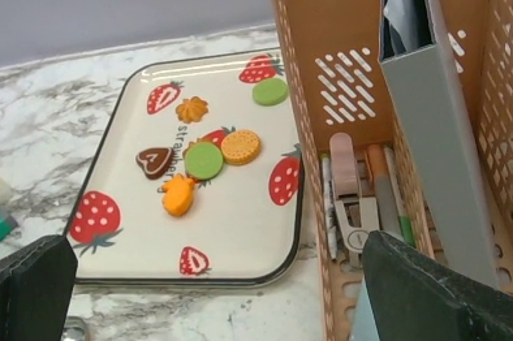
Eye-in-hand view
Question: Would a small pan to the right move the grey folder closer to the edge of the picture?
a: no
b: yes
Answer: a

Question: To bring the camera into contact with one of the grey folder or the green cookie located at (x=205, y=158), which needs more travel?
a: the green cookie
b: the grey folder
Answer: a

Question: Drawing a vertical line through the green cookie located at (x=205, y=158), how many of the grey folder and the green cookie located at (x=205, y=158) lie strictly to its left in the picture: none or one?
a: none
b: one
Answer: a

Question: If pixel size alone were used to judge real size, would that method underestimate or overestimate the green cookie located at (x=205, y=158) relative to the grey folder?
a: overestimate
b: underestimate
Answer: b

